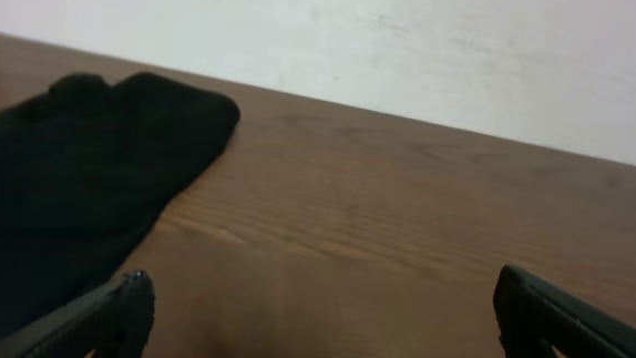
(1) What is the depth gap between the gripper fingertips and the black garment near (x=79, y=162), along the approach direction only, in cm? Tell me briefly.
Solution: 20.0cm in the pointing direction.
(2) The gripper needs to line up with the black garment; what side-to-side move does that take, in cm? Answer in a sentence.
Solution: It's 20.3cm to the left.
